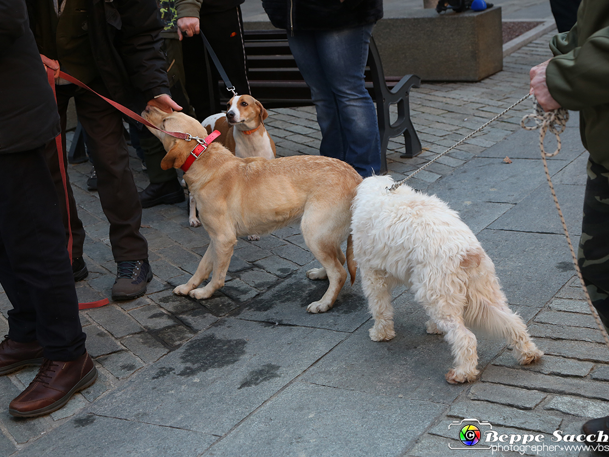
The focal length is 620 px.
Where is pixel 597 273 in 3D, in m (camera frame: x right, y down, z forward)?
(1.08, 0.17, 2.27)

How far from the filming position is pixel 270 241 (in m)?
4.85

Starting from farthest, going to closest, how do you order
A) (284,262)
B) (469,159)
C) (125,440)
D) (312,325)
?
(469,159)
(284,262)
(312,325)
(125,440)

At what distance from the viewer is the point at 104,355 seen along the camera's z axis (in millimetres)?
3361

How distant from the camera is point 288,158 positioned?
395 centimetres

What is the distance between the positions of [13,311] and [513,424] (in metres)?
2.48

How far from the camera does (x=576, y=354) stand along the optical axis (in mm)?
2818

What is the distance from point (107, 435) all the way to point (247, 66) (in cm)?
489

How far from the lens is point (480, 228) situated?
4469 mm

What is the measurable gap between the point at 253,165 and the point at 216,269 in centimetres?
70

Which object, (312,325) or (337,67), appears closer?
(312,325)

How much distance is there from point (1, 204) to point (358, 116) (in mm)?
3083

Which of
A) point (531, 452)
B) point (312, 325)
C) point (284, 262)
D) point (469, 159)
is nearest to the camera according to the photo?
point (531, 452)

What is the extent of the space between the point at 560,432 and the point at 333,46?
11.3 ft

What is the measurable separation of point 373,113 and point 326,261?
2.00 meters

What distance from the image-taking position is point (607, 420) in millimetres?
2206

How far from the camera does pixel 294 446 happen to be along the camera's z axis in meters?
2.45

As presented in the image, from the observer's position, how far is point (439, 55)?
8.92 metres

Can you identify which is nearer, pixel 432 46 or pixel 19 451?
pixel 19 451

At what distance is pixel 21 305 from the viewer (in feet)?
10.3

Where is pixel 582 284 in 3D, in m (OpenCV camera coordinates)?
(1.04, 0.21, 2.29)

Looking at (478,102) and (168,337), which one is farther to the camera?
(478,102)

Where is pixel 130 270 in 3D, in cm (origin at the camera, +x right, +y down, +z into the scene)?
(-115, 28, 407)
